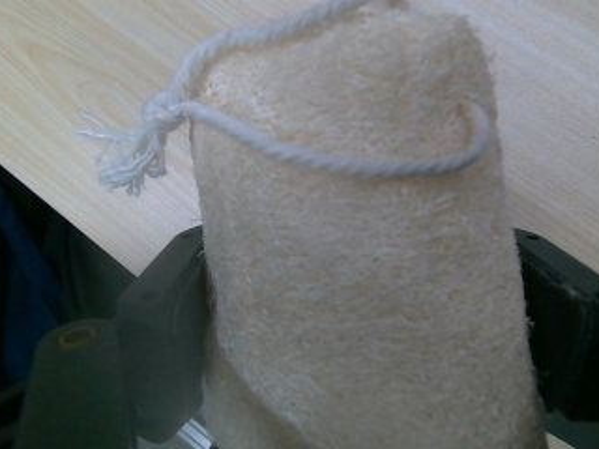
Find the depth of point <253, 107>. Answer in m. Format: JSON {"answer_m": 0.068}
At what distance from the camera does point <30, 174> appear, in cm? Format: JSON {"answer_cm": 24.1}
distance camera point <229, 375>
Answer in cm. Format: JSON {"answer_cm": 7.4}
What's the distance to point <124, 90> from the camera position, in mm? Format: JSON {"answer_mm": 207}
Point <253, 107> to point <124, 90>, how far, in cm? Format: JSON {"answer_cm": 16.7}
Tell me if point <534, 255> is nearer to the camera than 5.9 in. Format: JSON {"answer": true}
